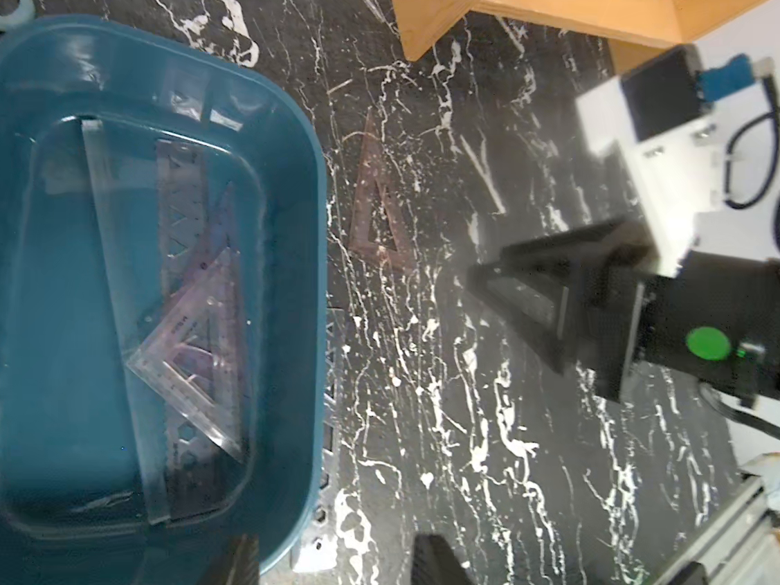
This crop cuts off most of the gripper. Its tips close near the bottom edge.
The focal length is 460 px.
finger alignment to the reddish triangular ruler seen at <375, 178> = Right by 2.9 centimeters, up by 0.0 centimeters.
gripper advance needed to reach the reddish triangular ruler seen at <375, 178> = 30.9 centimeters.
